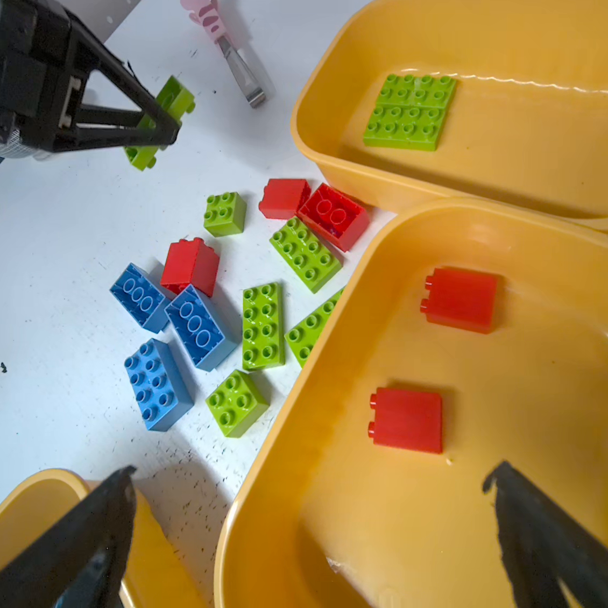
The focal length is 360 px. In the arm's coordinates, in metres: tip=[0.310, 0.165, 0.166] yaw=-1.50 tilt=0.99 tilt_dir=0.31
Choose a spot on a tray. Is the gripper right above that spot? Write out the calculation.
Tray: at (528, 82)
Going straight down, the gripper lands at: (395, 482)
Error right in the picture ~ 0.134 m
Error up in the picture ~ 0.267 m
Picture right, in the arm's axes = (cos(yaw), sin(yaw)) = (cos(-1.50), sin(-1.50)) = (0.071, -0.997)
Picture up, in the arm's axes = (-sin(yaw), cos(yaw)) = (0.997, 0.071)
Move = error right * picture right + error up * picture up = 0.134 * (0.071, -0.997) + 0.267 * (0.997, 0.071) = (0.276, -0.115) m
Goal = tip + move = (0.310, 0.165) + (0.276, -0.115) = (0.586, 0.050) m
Length of the move = sqrt(0.276**2 + (-0.115)**2) = 0.299 m
Lined up (within 0.02 m)? 0.299 >= 0.02, so no
